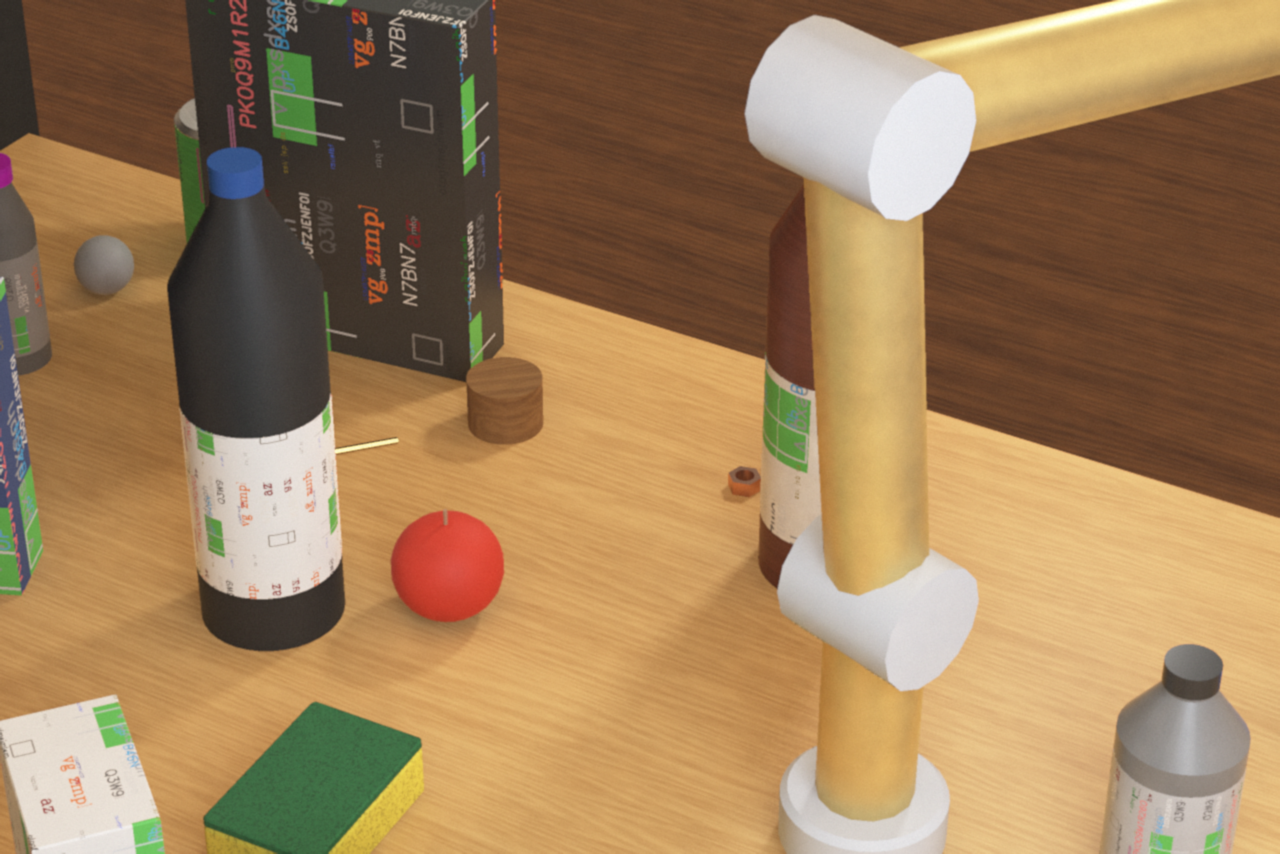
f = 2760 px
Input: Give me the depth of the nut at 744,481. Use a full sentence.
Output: The estimated depth of the nut at 744,481 from the camera is 179 cm.
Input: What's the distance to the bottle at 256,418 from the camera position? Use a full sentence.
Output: The distance between the lens and the bottle at 256,418 is 157 cm.
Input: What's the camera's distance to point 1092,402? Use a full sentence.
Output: The scene depth at point 1092,402 is 351 cm.
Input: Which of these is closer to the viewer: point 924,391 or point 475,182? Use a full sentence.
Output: Between point 924,391 and point 475,182, the lens is nearest to point 924,391.
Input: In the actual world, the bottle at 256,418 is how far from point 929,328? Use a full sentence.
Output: The bottle at 256,418 and point 929,328 are 218 cm apart.
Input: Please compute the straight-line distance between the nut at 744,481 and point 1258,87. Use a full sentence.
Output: The actual distance between the nut at 744,481 and point 1258,87 is close to 266 cm.
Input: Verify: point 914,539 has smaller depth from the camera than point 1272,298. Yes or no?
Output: Yes
